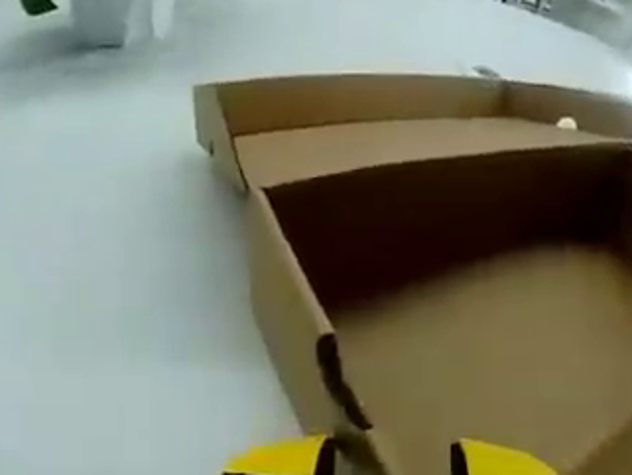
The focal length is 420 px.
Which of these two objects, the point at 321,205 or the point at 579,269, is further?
the point at 579,269

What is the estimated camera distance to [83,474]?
146mm

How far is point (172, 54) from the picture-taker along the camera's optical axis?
0.416 m

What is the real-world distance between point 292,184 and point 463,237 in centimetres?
11.2

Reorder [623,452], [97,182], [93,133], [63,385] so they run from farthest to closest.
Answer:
[93,133]
[97,182]
[63,385]
[623,452]

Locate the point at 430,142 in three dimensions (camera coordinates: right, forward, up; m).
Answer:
(0.062, 0.220, 0.053)

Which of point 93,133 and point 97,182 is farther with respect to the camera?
point 93,133

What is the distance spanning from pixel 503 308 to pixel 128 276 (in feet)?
0.702

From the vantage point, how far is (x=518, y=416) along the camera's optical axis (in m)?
0.166

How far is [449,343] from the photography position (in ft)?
0.640

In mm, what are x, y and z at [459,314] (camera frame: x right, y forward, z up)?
(76, 208, -41)

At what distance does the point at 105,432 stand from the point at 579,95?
401 mm

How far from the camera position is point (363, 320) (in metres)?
0.202

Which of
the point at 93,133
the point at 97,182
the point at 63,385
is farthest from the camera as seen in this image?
the point at 93,133

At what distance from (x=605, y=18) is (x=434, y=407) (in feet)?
11.906

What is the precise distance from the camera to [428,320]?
20.4 cm

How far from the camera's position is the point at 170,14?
0.465 m

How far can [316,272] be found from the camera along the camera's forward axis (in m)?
0.197

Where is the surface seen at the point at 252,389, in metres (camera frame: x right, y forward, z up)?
(-0.032, 0.187, -0.071)

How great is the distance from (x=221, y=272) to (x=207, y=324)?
34 mm

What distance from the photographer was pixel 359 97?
278 mm

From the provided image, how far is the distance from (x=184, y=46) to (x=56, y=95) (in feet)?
0.524

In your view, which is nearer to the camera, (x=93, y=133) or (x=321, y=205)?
(x=321, y=205)
